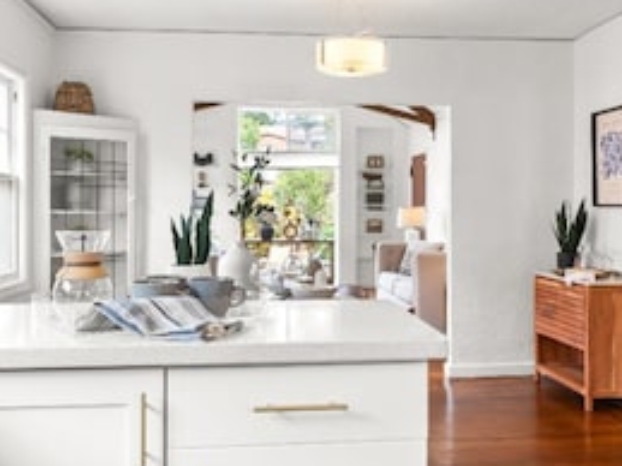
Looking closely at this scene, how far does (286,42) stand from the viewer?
222 inches

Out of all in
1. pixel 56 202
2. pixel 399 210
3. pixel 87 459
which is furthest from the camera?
pixel 399 210

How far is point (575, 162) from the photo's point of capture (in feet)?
18.9

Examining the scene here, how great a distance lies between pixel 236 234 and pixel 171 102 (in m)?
4.55

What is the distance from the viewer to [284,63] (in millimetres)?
5637

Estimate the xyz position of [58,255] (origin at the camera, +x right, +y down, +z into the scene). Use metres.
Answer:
(-1.50, 0.13, 5.01)

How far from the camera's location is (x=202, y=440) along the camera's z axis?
160 centimetres

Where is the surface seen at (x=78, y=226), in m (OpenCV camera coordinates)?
(-1.42, -0.04, 5.14)

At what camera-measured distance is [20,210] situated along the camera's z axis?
486 centimetres

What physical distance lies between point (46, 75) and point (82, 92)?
305 millimetres

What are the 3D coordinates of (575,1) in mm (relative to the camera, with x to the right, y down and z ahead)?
(1532, -1343, 4785)

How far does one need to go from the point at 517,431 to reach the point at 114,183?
2.89m

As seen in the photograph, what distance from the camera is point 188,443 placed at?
160 cm

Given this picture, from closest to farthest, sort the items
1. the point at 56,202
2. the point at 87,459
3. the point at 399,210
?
the point at 87,459, the point at 56,202, the point at 399,210

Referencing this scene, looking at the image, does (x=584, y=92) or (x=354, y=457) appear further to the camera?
(x=584, y=92)

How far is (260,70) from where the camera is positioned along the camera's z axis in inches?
222

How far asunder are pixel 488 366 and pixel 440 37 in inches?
90.3

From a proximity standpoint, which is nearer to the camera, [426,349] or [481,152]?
[426,349]

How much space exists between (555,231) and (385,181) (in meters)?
6.03

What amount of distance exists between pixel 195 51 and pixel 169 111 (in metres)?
0.44

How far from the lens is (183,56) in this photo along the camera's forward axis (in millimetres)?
5600

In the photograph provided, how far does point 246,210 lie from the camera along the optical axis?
875 cm
